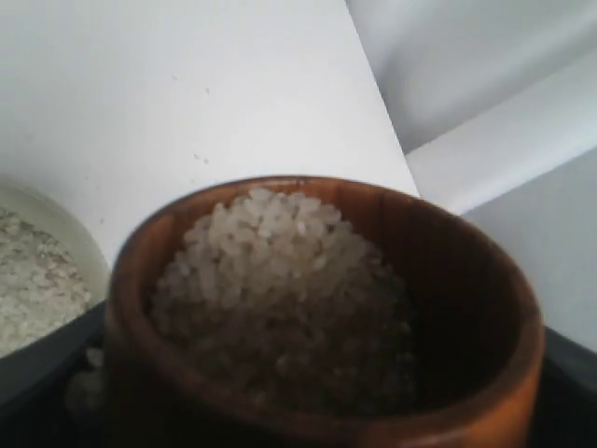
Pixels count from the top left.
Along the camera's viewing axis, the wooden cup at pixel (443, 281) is 0.107 m out.
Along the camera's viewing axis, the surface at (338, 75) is 0.511 m out.
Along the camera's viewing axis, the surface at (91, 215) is 0.286 m out.
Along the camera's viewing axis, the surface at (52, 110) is 0.302 m out.
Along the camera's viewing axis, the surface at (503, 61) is 0.446 m out.
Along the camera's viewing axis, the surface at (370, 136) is 0.495 m out.
